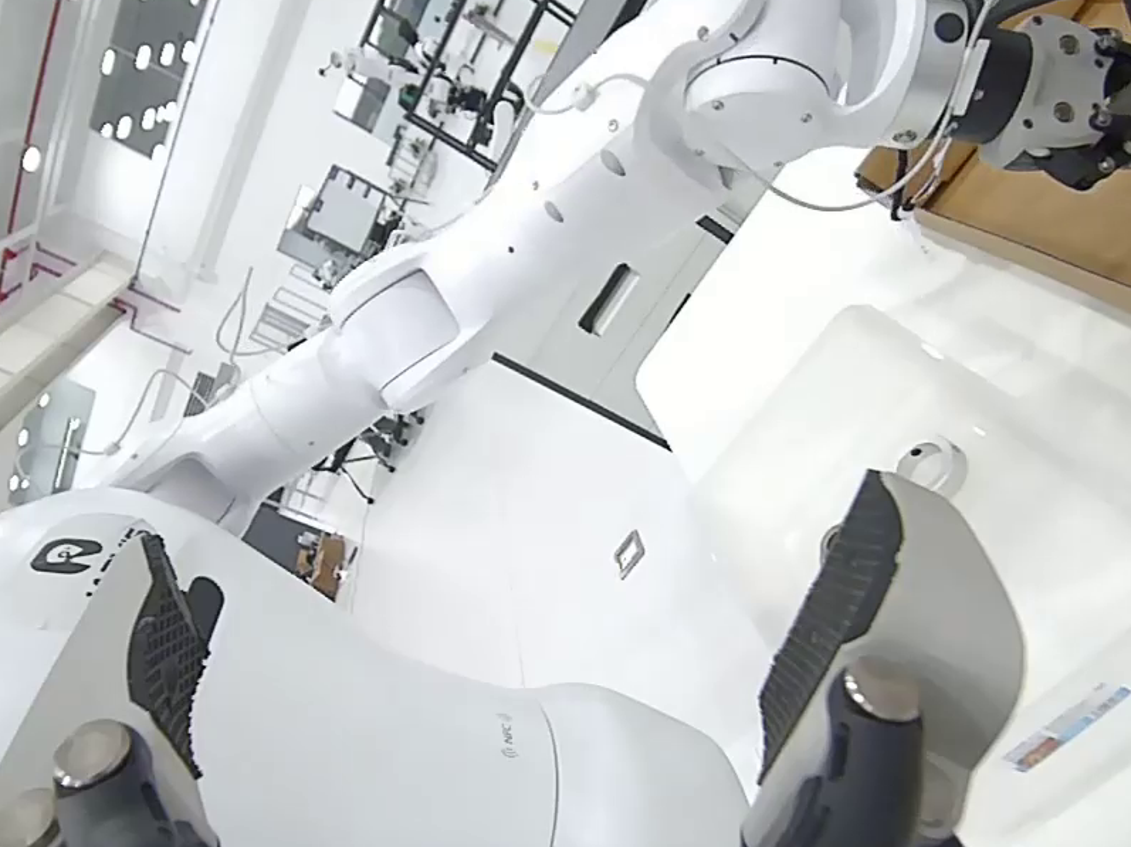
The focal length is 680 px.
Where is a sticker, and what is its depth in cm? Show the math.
Location: (1084, 712)
Edges: (1015, 765), (1120, 685)
Span in the image = sqrt((1120 - 1015)^2 + (765 - 685)^2) = 132 px
Actual span ≈ 6.8 cm
Distance = focal length * actual span / span in the image = 680 * 6.8 / 132 = 35.0 cm
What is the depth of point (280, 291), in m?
5.145
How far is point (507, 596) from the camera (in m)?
2.623
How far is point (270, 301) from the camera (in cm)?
519.9
